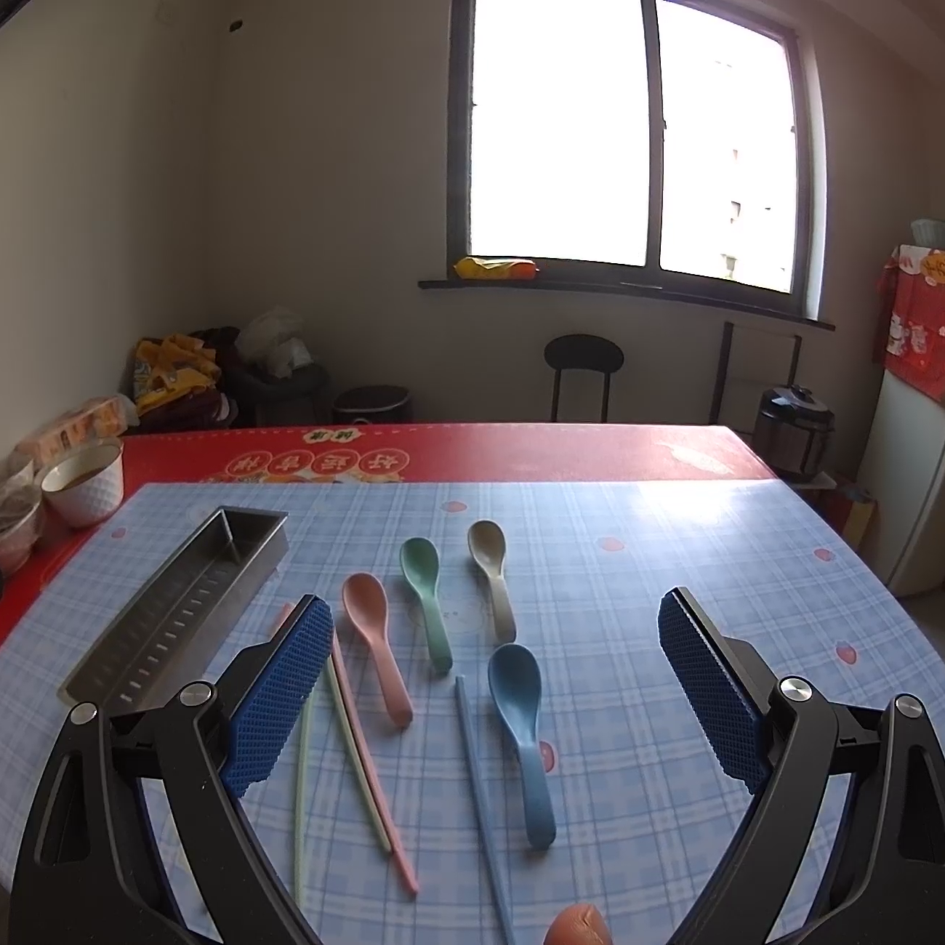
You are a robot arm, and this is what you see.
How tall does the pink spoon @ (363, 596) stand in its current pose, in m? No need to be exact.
Roughly 0.02m.
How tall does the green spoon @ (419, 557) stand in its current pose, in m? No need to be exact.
Roughly 0.02m.
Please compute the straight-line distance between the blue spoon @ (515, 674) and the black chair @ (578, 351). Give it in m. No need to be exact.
Roughly 1.18m.
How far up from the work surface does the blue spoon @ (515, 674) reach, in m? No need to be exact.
Roughly 0.02m.
